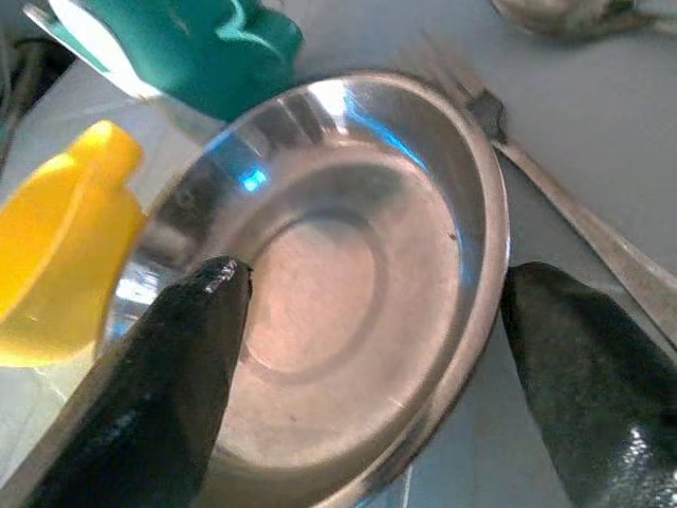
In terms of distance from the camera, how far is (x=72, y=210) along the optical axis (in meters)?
0.185

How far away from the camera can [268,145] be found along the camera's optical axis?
202mm

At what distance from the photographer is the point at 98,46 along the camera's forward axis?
0.178 m

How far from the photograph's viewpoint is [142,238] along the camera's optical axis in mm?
206

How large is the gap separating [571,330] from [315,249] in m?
0.113

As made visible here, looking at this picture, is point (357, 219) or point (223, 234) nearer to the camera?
point (357, 219)

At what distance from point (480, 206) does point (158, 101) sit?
156 mm

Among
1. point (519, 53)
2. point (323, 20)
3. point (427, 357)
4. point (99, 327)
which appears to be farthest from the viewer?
point (323, 20)

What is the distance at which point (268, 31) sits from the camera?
18.2 centimetres

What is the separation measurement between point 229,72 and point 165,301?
0.502ft

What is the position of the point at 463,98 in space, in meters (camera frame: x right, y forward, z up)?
(0.048, 0.165, 0.057)

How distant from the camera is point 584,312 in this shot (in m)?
0.070

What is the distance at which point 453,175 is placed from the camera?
0.144 meters

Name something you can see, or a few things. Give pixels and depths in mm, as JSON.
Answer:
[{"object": "fork", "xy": [550, 195], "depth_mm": 131}]

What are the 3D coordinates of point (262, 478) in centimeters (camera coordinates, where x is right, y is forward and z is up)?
(-2.4, 14.0, -7.6)

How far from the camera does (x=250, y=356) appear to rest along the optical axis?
16.7 cm

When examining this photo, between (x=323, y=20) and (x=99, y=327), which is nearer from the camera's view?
(x=99, y=327)

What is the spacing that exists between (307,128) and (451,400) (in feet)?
0.453
